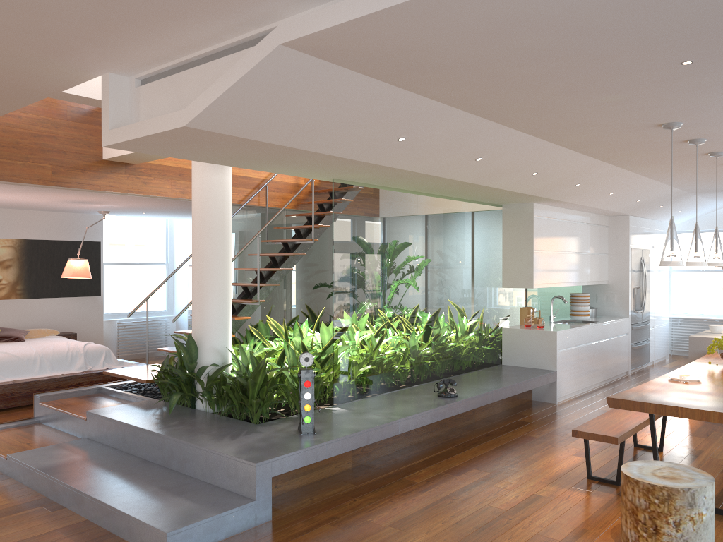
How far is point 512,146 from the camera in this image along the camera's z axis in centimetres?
486

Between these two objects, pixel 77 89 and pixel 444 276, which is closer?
pixel 77 89

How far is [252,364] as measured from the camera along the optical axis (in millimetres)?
4854

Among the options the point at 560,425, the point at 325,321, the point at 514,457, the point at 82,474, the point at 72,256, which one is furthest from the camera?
the point at 72,256

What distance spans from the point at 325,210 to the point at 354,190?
237cm

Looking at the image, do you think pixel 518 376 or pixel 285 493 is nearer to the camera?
pixel 285 493

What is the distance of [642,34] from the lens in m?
2.67

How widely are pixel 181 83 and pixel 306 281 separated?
5.02 m

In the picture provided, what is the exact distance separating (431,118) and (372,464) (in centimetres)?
264

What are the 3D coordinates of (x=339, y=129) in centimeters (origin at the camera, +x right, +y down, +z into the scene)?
(-13, -86, 379)

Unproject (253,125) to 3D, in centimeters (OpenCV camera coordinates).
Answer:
(-59, -81, 346)

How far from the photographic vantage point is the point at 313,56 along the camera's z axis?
116 inches

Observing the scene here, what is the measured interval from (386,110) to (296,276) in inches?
187

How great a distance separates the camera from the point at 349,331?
5361mm

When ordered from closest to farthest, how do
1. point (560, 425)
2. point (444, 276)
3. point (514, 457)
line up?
1. point (514, 457)
2. point (560, 425)
3. point (444, 276)

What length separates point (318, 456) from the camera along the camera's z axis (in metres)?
4.09

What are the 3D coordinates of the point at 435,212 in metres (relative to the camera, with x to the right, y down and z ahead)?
(0.76, -0.60, 6.36)

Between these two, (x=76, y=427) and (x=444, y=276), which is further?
(x=444, y=276)

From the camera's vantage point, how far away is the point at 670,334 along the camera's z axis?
35.9 feet

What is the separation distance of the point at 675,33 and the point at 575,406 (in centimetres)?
500

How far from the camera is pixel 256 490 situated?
3.70 metres

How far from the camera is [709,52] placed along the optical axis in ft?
9.53

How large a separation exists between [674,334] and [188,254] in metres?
8.48
